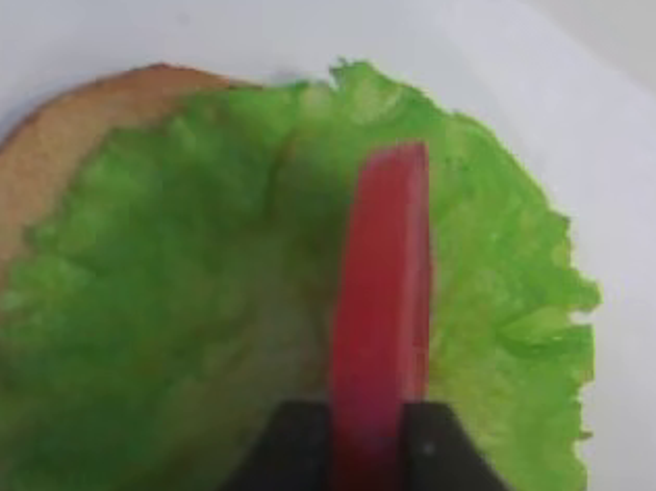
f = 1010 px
1. camera to the tomato slice at [380, 367] distance pls
[A] 0.24m
[B] 0.11m
[C] 0.05m
[B]
2. camera to pixel [157, 365] distance pls
[A] 0.02m
[B] 0.09m
[C] 0.18m
[D] 0.04m
[C]
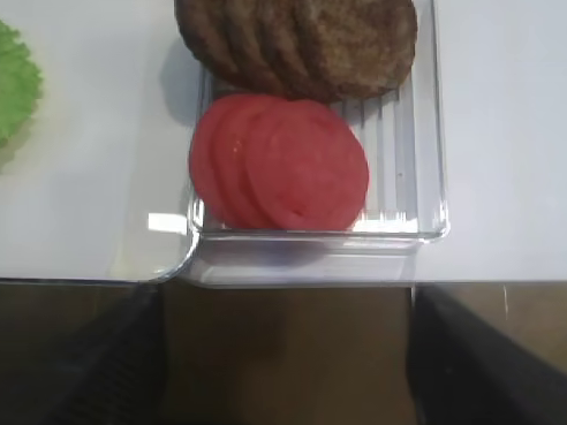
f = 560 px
3. camera to pixel [348, 234] distance pls
[A] 3.20m
[B] 0.32m
[C] 0.68m
[D] 1.48m
[B]
4. camera to the table at [542, 114] distance pls
[A] 0.66m
[B] 0.35m
[C] 0.10m
[D] 0.18m
[B]
